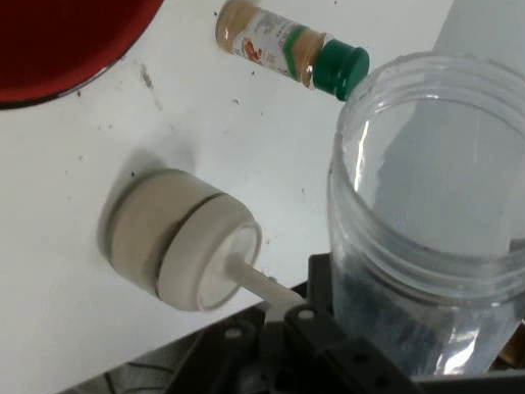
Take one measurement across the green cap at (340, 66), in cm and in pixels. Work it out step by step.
Actual size: about 3.1 cm
Edges: (328, 92), (351, 47)
Apparent size = sqrt((351 - 328)^2 + (92 - 47)^2) = 51 px
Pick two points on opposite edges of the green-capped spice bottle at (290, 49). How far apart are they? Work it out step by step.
Actual size: about 3.3 cm
Edges: (281, 73), (301, 24)
Apparent size = sqrt((301 - 281)^2 + (73 - 24)^2) = 53 px
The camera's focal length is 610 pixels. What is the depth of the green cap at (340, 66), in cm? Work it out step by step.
Distance from the camera = focal length * actual size / apparent size = 610 * 3.1 / 51 = 37.1 cm
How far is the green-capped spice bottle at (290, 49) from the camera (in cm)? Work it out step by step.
Distance from the camera = focal length * actual size / apparent size = 610 * 3.3 / 53 = 38.0 cm
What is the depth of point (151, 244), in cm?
38.1
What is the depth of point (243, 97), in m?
0.482
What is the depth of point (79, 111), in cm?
34.0
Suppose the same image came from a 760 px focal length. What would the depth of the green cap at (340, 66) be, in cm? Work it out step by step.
Distance from the camera = focal length * actual size / apparent size = 760 * 3.1 / 51 = 46.2 cm
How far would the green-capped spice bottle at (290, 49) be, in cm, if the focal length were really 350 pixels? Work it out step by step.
Distance from the camera = focal length * actual size / apparent size = 350 * 3.3 / 53 = 21.8 cm
